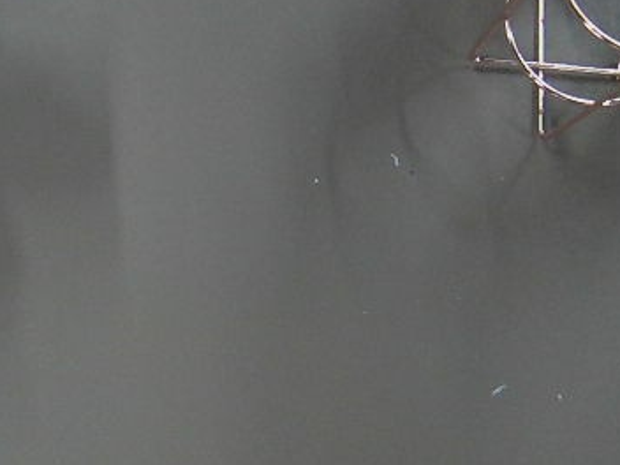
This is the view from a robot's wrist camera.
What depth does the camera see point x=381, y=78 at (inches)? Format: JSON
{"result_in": 18.6}

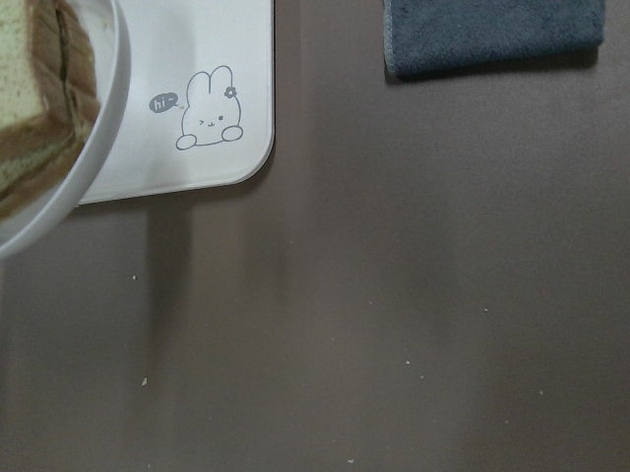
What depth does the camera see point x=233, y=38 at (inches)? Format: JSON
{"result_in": 14.0}

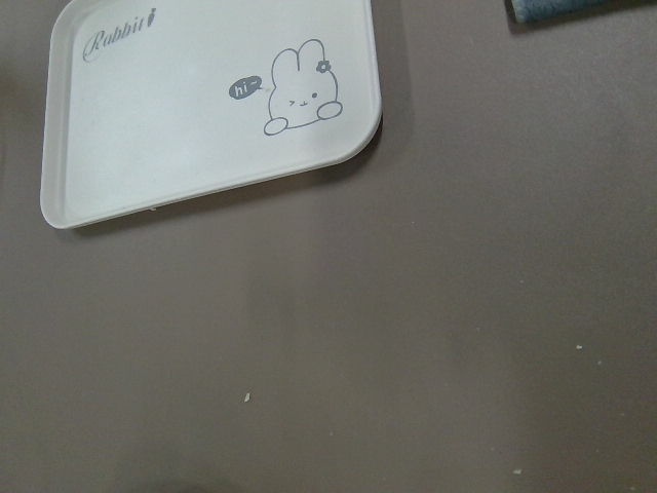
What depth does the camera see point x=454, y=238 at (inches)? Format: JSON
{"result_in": 10.7}

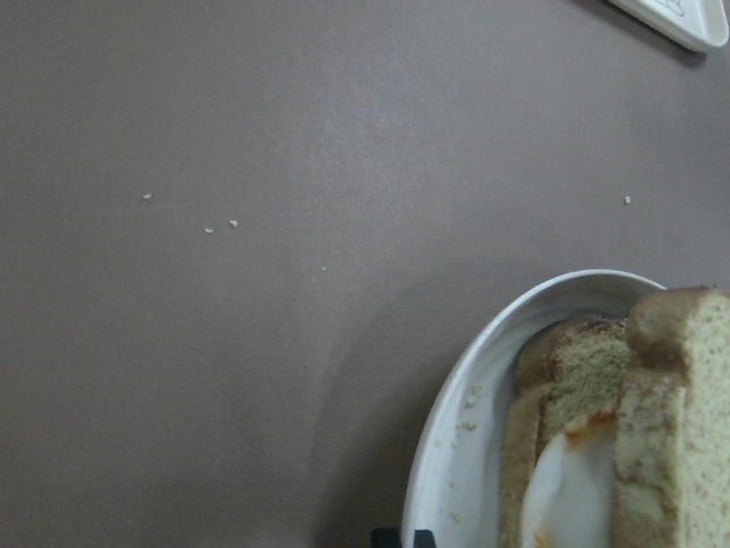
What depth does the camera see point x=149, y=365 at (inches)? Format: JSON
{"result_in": 6.2}

